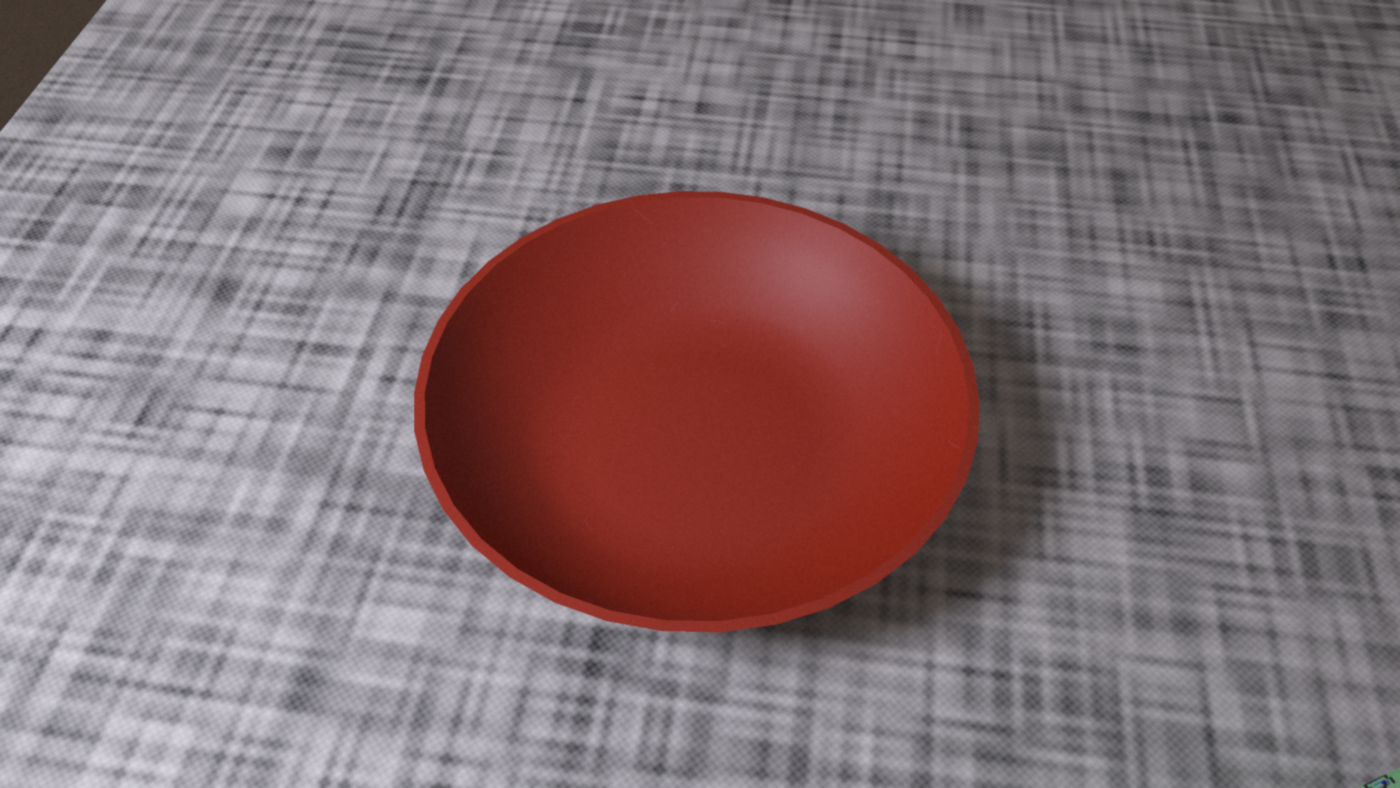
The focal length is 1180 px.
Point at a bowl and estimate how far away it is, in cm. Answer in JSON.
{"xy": [696, 411], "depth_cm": 36.3}
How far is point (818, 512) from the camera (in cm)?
33.9
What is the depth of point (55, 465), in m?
0.353
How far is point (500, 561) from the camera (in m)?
0.297
